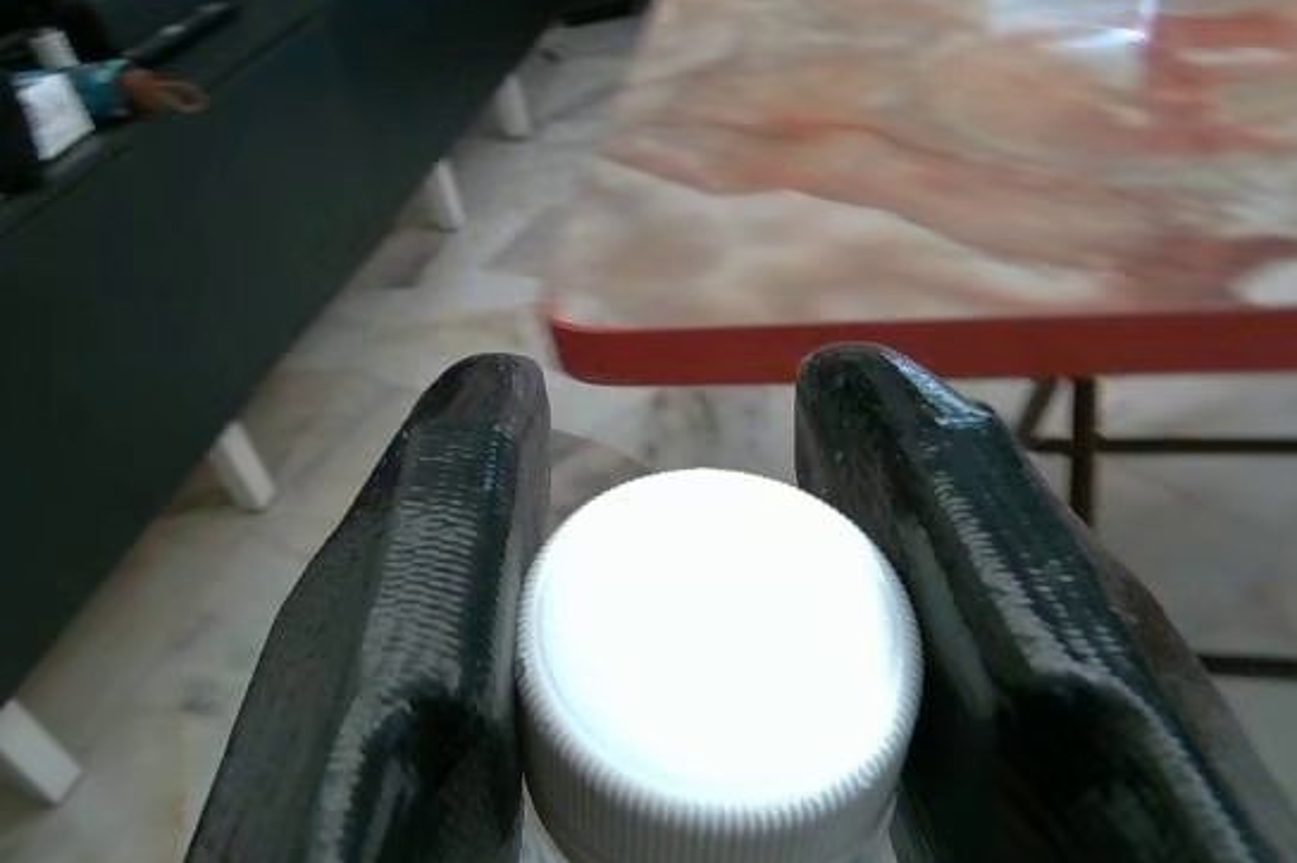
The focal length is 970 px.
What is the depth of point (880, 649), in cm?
6.3
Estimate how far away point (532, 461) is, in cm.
7.7
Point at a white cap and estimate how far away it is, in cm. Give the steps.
Location: (716, 659)
Opposite edges: (520, 678), (921, 678)
Size in the image = 921 - 520 = 401 px
Actual size: about 2.6 cm
Depth = focal length * actual size / size in the image = 970 * 2.6 / 401 = 6.3 cm
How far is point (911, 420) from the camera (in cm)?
7.5
